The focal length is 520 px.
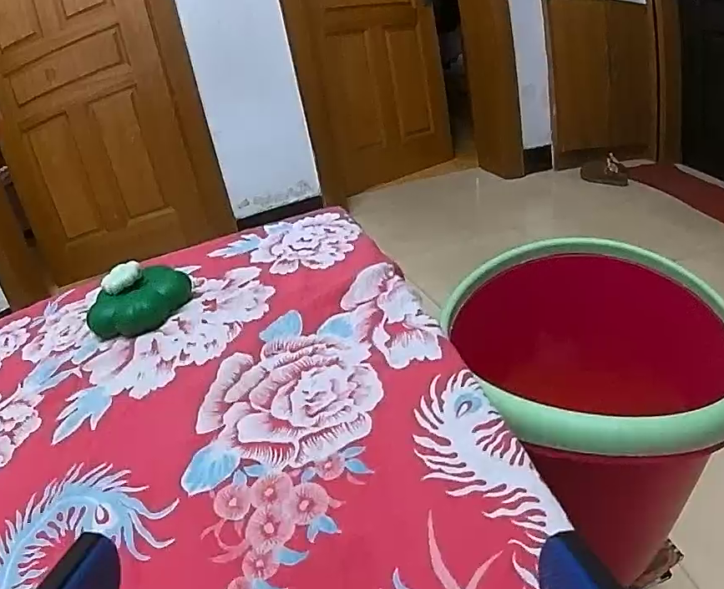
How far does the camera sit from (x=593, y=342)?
453 millimetres

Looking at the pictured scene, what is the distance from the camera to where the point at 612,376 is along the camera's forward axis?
45.7cm

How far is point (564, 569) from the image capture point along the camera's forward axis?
9.2cm

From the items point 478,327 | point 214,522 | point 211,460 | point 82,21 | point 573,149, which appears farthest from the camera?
point 573,149

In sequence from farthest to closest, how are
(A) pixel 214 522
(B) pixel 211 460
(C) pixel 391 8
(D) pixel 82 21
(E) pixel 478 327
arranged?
(C) pixel 391 8 > (D) pixel 82 21 > (E) pixel 478 327 > (B) pixel 211 460 > (A) pixel 214 522

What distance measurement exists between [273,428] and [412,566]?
0.117 metres

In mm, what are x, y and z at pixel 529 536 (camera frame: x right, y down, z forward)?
(72, 97, 187)

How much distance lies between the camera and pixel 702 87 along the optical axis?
2106 mm

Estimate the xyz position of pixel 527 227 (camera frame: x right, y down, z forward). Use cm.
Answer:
(60.4, -26.0, 181.5)

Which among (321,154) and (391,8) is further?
(391,8)

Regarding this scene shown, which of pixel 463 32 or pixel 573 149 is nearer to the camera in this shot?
pixel 463 32

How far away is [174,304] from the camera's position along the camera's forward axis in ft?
1.334

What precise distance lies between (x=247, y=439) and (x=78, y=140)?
6.755 ft

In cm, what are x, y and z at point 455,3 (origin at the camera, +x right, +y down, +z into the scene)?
(53.1, -163.9, 250.1)

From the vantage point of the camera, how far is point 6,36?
1.546 metres

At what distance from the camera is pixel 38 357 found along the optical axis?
0.397 metres

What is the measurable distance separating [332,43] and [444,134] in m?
0.802

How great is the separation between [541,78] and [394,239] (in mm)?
1138

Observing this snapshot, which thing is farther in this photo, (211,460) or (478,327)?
(478,327)

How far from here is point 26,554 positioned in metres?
0.205

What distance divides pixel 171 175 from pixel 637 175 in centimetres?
214.8

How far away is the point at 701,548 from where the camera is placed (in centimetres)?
63.9

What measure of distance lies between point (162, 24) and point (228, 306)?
162.2 cm
